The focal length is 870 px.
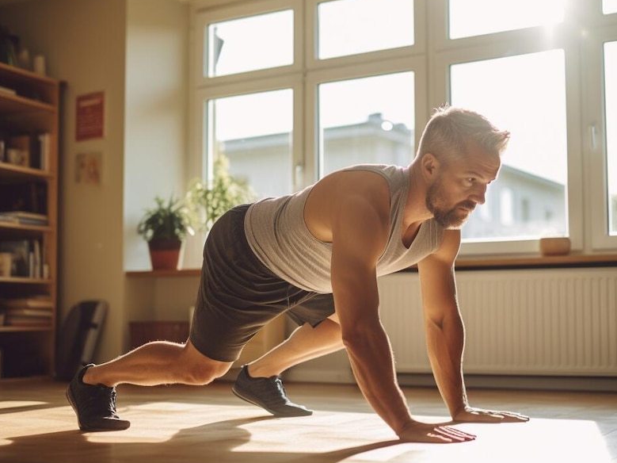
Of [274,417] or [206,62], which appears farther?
[206,62]

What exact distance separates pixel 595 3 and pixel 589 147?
76 cm

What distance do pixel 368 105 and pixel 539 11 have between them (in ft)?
3.63

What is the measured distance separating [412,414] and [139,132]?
301cm

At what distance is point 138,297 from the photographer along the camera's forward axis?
5390 millimetres

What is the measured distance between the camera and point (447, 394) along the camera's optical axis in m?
2.37

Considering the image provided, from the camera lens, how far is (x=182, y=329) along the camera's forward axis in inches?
199

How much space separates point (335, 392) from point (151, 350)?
190 centimetres

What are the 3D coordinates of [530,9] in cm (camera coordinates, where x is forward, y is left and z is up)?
(470, -120, 120)

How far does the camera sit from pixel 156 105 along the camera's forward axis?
5555mm

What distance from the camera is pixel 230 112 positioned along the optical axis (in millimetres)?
5676

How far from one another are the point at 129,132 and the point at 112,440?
11.1 feet

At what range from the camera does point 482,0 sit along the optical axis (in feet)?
15.9

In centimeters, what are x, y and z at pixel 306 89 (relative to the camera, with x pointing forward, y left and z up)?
(534, 1, 87)

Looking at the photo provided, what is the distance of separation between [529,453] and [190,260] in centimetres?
387

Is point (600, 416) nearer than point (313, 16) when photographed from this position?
Yes

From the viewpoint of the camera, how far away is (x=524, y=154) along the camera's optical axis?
469 cm

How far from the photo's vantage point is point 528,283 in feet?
14.4

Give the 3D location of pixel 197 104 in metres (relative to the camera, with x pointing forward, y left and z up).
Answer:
(5.76, 0.73, 0.84)

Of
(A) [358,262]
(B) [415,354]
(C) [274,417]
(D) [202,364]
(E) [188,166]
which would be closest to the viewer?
(A) [358,262]

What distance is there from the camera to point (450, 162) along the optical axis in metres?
2.04

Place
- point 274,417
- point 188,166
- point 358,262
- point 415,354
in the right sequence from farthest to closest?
point 188,166, point 415,354, point 274,417, point 358,262

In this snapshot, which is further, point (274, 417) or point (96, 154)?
point (96, 154)
